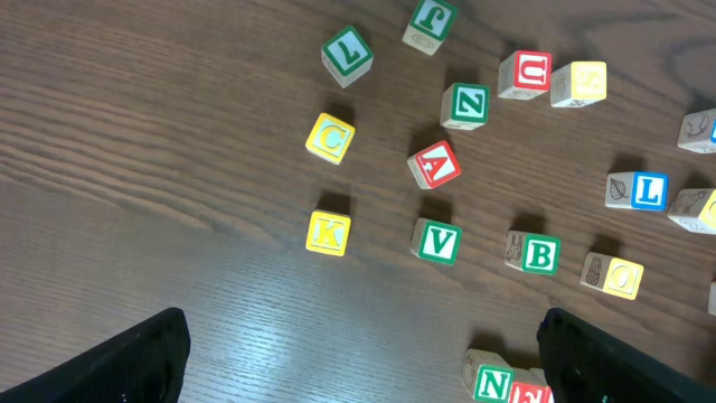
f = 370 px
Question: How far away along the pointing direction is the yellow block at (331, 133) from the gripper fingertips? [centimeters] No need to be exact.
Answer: The yellow block at (331, 133): 20 cm.

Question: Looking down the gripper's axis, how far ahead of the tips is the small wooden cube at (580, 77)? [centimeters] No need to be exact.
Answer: Estimated 23 cm.

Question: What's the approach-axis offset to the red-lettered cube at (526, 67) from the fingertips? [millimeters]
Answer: Approximately 233 mm.

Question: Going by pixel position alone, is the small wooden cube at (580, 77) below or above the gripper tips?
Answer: The small wooden cube at (580, 77) appears above the gripper tips in the image.

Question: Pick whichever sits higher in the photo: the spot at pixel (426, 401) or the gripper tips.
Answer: In the photo, the gripper tips appear higher than the spot at pixel (426, 401).

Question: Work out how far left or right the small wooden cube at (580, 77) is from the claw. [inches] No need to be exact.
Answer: 7 in right, roughly.

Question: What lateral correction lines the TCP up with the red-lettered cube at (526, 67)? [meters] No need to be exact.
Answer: Just about 0.13 m right.

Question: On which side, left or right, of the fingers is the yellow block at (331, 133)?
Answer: Left, no doubt.

